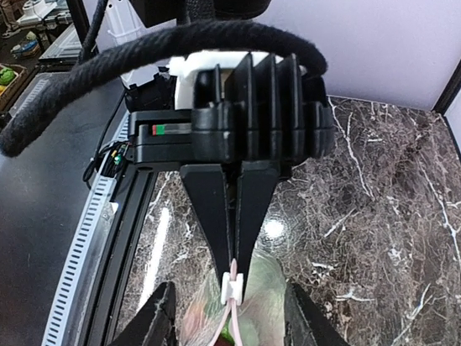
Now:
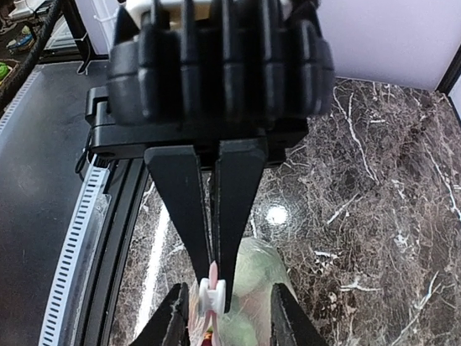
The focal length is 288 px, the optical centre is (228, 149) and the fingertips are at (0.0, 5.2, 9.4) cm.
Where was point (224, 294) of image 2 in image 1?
[241, 287]
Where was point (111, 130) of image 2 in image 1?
[152, 149]
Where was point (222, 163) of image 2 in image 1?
[244, 179]
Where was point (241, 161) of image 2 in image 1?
[258, 178]
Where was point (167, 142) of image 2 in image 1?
[202, 160]
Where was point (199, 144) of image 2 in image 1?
[225, 163]
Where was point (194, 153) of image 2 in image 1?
[221, 170]
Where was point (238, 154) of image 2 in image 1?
[257, 172]
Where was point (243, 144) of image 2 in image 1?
[260, 163]
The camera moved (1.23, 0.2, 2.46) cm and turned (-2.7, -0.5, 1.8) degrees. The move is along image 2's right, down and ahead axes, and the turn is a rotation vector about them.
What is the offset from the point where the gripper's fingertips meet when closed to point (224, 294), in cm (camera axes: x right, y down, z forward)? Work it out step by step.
Match in image 1: (241, 287)
Lens distortion: too large to triangulate
Estimated depth: about 11.1 cm
Right of the camera: about -0.2 cm
Down from the camera: about 6.1 cm
From the fingertips = (right, down, depth) - fingertips = (-0.2, 6.1, 11.1) - (0.0, 5.2, 9.4) = (-0.2, 0.9, 1.7) cm
Would closing now pinch that exact spot? maybe
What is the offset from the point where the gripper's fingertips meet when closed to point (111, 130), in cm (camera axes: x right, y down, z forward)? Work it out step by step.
Match in image 1: (152, 149)
Lens distortion: too large to triangulate
Estimated depth: about 10.7 cm
Right of the camera: about -4.6 cm
Down from the camera: about -0.8 cm
From the fingertips = (right, down, depth) - fingertips = (-4.6, -0.8, 10.7) - (0.0, 5.2, 9.4) = (-4.6, -6.0, 1.3) cm
Would closing now pinch that exact spot? no
